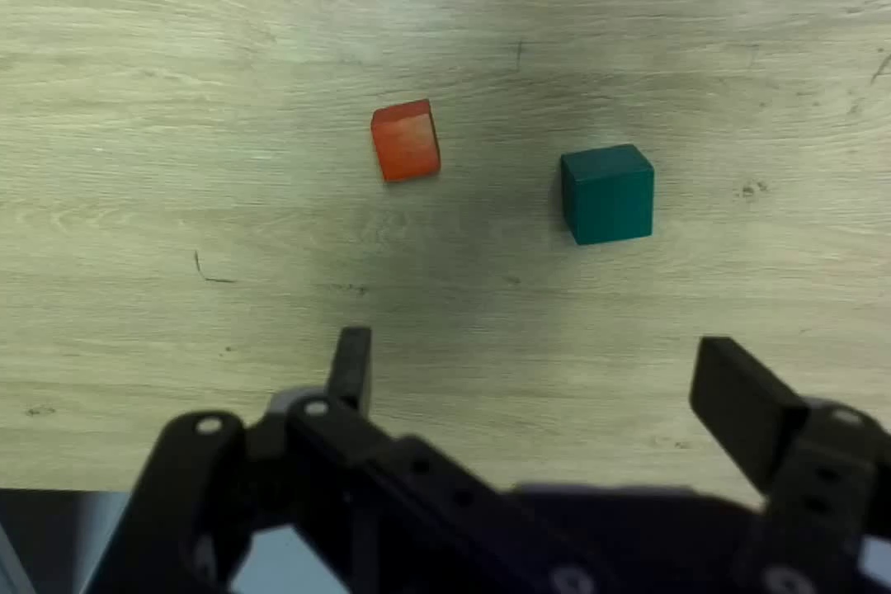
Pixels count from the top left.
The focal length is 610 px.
To stop the green cube at 609,197 from being pushed sideways into the orange cube at 407,143, which side of the green cube at 609,197 should a stopper go on, left or right, as the camera sees it?
1) right
2) left
2
If the green cube at 609,197 were dragged vertically to the bottom of the photo, would the bottom-left quarter contain it?
1) yes
2) no
2
